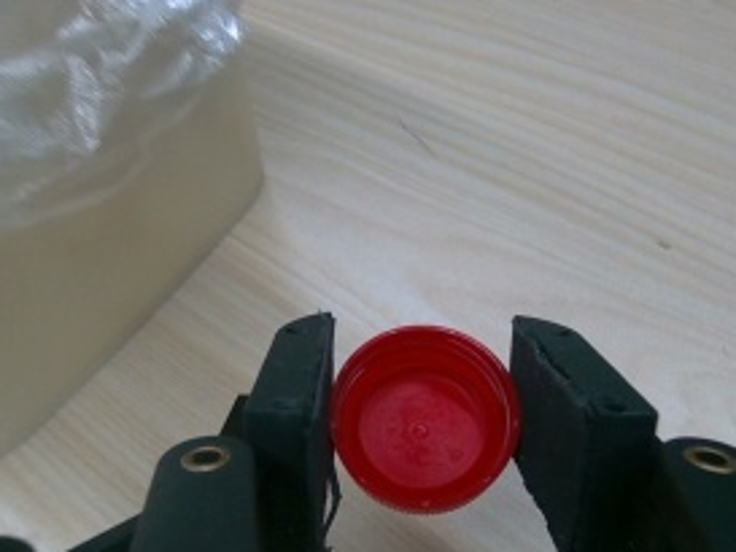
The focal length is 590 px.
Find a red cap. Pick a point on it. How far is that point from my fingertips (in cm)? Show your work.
Where the fingertips would meet: pixel (417, 356), depth ≈ 11.2 cm
Red cap: pixel (424, 402), depth ≈ 9.4 cm
Ahead = object depth - fingertip depth = 9.4 - 11.2 = -1.8 cm
Right of the fingertips ≈ 0.0 cm
Down from the fingertips ≈ 0.6 cm
Distance = √(ahead² + right² + down²) = √((-1.8)² + 0.0² + 0.6²) = 1.9 cm
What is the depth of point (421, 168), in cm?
20.3
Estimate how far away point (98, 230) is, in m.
0.140
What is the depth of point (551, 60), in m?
0.232
